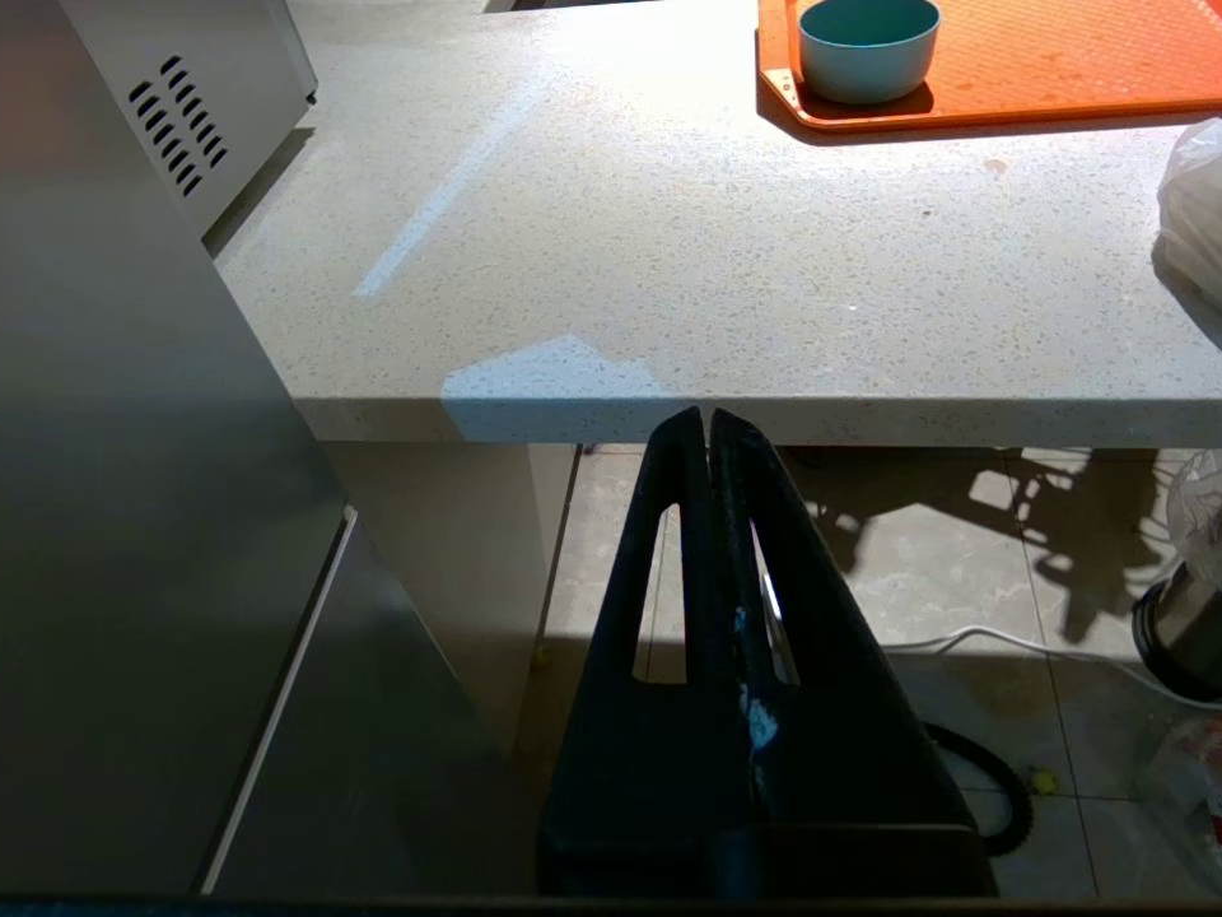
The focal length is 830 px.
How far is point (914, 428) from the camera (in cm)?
46.1
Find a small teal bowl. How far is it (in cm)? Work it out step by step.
Location: (845, 78)
Endpoints: (801, 52), (932, 52)
Size in pixels = 932 - 801 = 131 px
True size ~ 9.9 cm
Depth = focal length * true size / size in pixels = 830 * 9.9 / 131 = 62.7 cm
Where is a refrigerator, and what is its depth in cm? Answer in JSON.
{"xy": [144, 708], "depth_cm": 31.4}
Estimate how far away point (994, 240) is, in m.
0.531
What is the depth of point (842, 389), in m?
0.458
